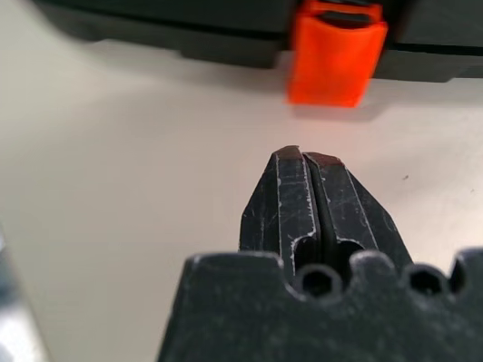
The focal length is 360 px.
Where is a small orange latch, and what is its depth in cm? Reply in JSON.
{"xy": [339, 37], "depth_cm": 11.4}
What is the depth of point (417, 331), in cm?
5.1
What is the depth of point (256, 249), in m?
0.06
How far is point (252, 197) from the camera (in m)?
0.08
